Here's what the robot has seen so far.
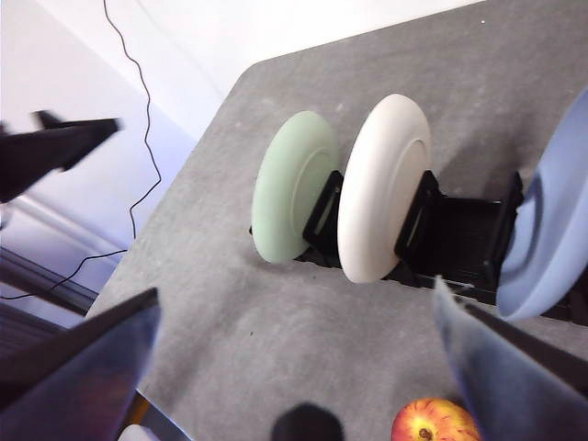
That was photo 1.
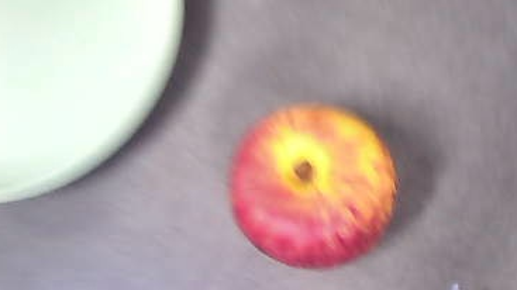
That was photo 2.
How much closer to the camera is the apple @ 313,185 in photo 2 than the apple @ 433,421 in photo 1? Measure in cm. 7.6cm
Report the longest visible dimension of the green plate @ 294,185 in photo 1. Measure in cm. 18.5cm
